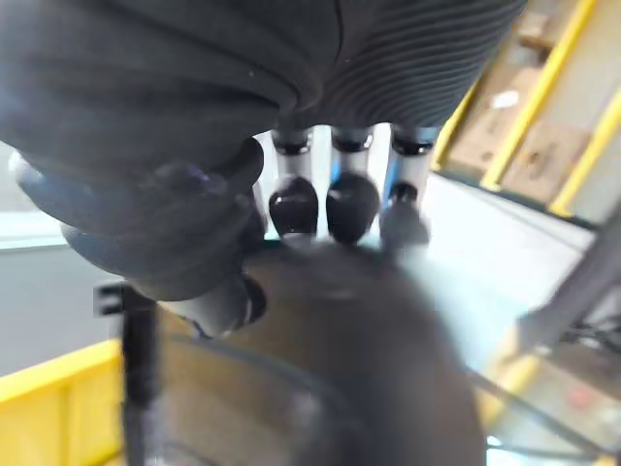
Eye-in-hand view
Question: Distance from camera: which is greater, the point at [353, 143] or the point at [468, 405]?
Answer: The point at [353, 143] is the more distant one.

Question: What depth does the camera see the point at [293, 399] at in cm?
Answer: The point at [293, 399] sits about 8.8 cm away.

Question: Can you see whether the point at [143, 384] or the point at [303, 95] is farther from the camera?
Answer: The point at [143, 384] is further.

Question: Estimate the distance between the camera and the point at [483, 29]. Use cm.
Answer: 6.1 cm from the camera.

